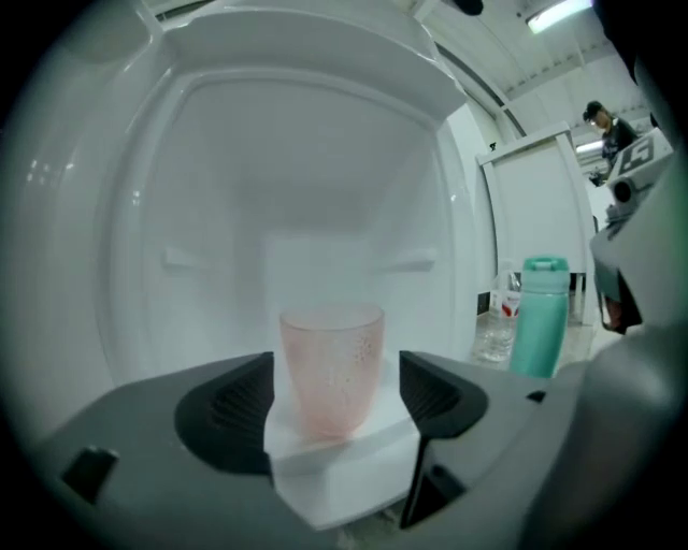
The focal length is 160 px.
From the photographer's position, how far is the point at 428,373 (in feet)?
0.19

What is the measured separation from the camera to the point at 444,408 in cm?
4.5

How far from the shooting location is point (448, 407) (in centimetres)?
4.3

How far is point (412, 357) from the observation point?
0.245 ft

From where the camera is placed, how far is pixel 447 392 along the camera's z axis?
1.77 inches

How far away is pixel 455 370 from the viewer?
0.05m
